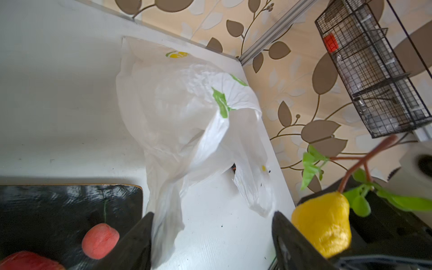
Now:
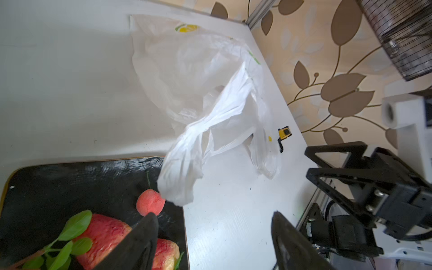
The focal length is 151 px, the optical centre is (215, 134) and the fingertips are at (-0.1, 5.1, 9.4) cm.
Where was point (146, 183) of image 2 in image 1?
[102, 214]
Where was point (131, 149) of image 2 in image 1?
[93, 172]
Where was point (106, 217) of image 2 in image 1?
[40, 257]
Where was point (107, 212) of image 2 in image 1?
[43, 248]
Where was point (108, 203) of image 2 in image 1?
[48, 236]
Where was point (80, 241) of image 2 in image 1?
out of view
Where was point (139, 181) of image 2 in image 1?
[93, 211]
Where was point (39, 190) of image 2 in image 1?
out of view
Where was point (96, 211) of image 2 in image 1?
[28, 246]
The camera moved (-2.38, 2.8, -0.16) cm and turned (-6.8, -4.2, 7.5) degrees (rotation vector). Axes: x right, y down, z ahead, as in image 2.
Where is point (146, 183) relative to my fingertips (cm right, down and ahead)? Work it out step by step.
In image 1: (102, 214)
Lens distortion: small
Corrected for the turn = (102, 214) rotated by (6.8, 4.2, -7.5) degrees = (133, 201)
Parallax in y = 201 - 183 = 18 px
Pixels from centre = 201 - 134 = 67 px
Depth = (focal length * move down - pixels from centre * move ahead) / parallax = (151 * 2.8 - 67 * (-0.16)) / 18 = (422.8 - (-10.72)) / 18 = 433.52 / 18 = 24.1 cm
Right of the camera ≈ -11.0 cm
Down from the camera ≈ 7.3 cm
From the fingertips = (right, down, depth) - fingertips = (-11.0, 7.3, 24.1) - (-0.1, 5.1, 9.4) = (-10.9, 2.2, 14.7) cm
Between the fingers? no
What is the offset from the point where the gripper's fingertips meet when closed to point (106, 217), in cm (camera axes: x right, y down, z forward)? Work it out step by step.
In image 1: (40, 257)
Lens distortion: small
Corrected for the turn = (40, 257) rotated by (6.8, 4.2, -7.5) degrees = (90, 240)
Parallax in y = 240 - 217 = 23 px
Pixels from centre = 240 - 134 = 106 px
Depth = (focal length * move down - pixels from centre * move ahead) / parallax = (151 * 2.8 - 106 * (-0.16)) / 23 = (422.8 - (-16.96)) / 23 = 439.76 / 23 = 19.1 cm
Right of the camera ≈ -13.8 cm
Down from the camera ≈ 9.8 cm
From the fingertips = (right, down, depth) - fingertips = (-13.8, 9.8, 19.1) - (-0.1, 5.1, 9.4) = (-13.7, 4.7, 9.7) cm
Between the fingers? no
